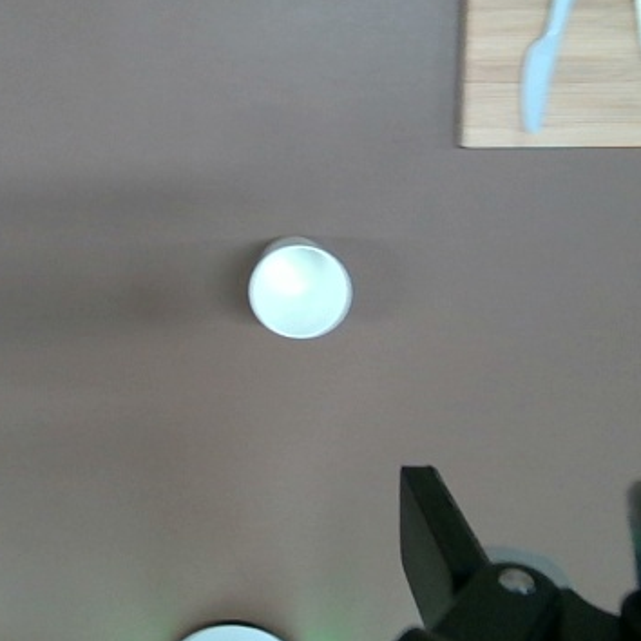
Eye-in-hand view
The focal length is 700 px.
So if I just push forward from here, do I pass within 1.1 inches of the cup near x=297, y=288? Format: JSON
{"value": false}
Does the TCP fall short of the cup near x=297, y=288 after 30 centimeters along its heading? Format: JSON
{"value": true}
